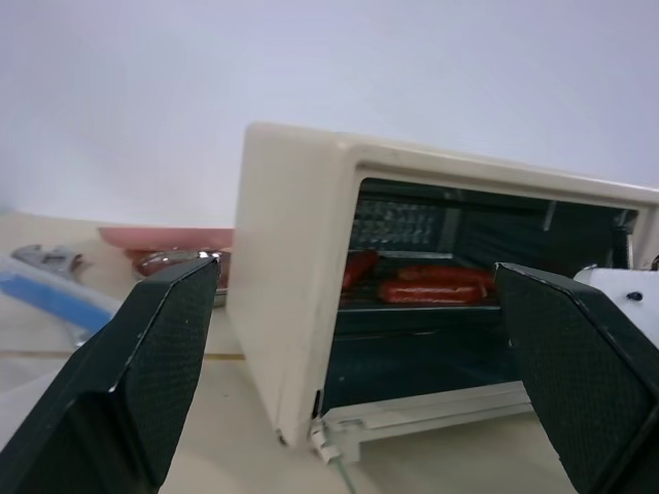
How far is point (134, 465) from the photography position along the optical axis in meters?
0.07

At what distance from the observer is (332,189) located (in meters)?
0.20

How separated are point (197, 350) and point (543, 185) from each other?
211 millimetres

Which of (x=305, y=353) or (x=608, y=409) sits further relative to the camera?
(x=305, y=353)

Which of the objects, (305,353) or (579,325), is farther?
(305,353)

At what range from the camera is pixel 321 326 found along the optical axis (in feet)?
0.73

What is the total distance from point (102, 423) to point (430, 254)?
0.51 meters

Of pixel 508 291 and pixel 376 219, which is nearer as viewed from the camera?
pixel 508 291

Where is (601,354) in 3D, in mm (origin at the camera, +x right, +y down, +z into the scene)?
(45, 17, 66)

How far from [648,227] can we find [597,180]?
73 mm

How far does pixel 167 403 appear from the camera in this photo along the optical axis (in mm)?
71

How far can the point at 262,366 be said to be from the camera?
0.29m

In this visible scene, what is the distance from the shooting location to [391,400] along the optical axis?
241mm

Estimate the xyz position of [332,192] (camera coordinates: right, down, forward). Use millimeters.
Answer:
(1, -28, 203)

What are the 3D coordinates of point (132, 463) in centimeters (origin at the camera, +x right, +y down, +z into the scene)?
(-3.2, 3.5, 6.5)

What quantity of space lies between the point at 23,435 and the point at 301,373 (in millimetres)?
184

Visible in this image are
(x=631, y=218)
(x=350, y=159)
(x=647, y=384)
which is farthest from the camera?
(x=631, y=218)

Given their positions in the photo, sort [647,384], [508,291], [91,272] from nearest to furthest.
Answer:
[647,384]
[508,291]
[91,272]

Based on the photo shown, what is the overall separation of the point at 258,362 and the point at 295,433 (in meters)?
0.07

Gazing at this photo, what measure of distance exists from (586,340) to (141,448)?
0.08 m

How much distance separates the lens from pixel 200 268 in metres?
0.09

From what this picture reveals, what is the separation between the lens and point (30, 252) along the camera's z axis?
50.3cm

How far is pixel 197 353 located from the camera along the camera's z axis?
0.286 feet
